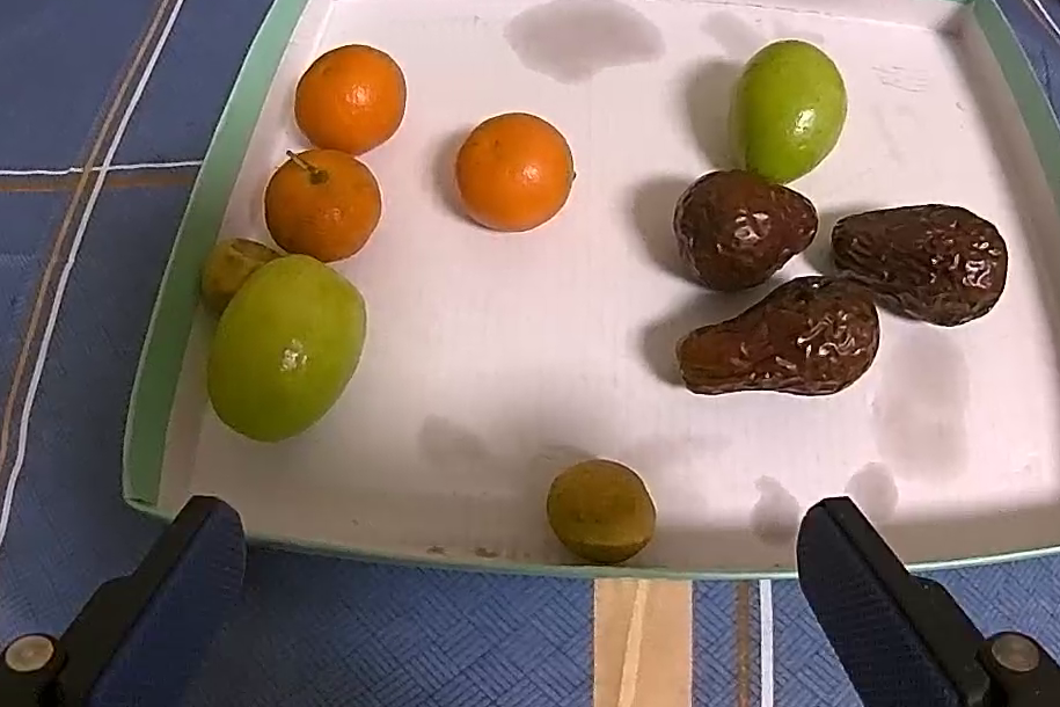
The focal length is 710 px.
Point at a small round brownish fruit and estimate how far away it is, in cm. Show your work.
Position in the image: (601, 510)
Endpoints: (555, 535), (648, 489)
Span in the image = √((648 - 555)² + (535 - 489)²) = 104 px
Real span ≈ 2.5 cm
Distance = focal length · real span / span in the image = 710 · 2.5 / 104 = 17.1 cm
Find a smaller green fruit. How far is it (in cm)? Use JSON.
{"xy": [789, 110], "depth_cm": 20.0}
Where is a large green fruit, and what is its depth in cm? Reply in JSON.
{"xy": [285, 348], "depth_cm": 16.9}
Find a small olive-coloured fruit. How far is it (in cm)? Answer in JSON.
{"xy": [236, 270], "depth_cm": 19.4}
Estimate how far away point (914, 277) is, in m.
0.180
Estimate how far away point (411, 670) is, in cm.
16.2
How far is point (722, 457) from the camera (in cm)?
18.3
